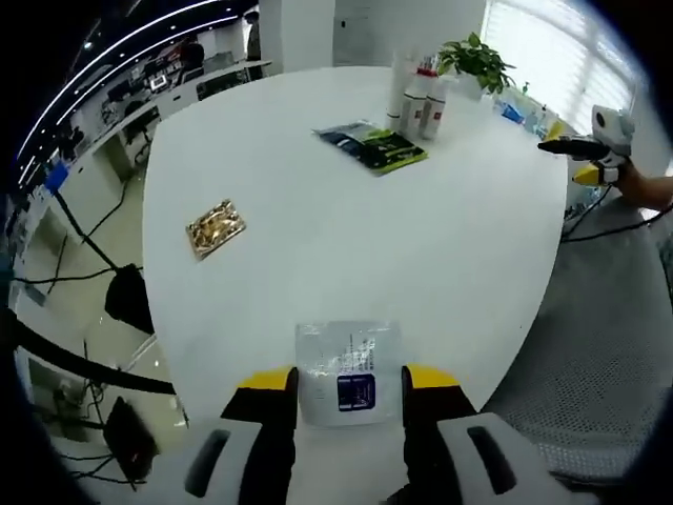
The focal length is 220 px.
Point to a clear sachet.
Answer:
(348, 371)

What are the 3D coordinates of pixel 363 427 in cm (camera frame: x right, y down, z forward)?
(1.2, 11.3, 12.7)

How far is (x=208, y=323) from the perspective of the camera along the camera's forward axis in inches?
6.22

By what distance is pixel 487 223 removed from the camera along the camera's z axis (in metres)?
0.23

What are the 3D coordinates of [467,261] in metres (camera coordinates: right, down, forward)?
(0.123, -0.005, 0.203)

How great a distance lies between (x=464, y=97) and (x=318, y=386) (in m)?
1.15

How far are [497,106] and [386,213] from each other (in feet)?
3.51

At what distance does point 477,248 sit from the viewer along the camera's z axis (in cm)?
21.2

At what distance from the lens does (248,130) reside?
333mm

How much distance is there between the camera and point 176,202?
0.23 m

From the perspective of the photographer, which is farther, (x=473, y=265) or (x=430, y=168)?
(x=430, y=168)

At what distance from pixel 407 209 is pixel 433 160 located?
137 mm

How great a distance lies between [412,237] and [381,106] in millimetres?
397

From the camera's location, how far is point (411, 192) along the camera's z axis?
9.82 inches

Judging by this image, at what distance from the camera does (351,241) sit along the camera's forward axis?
8.13 inches

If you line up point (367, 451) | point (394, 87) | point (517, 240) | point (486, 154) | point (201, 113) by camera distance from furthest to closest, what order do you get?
point (201, 113)
point (486, 154)
point (394, 87)
point (517, 240)
point (367, 451)

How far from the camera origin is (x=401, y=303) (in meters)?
0.18

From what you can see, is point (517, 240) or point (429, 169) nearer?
point (517, 240)
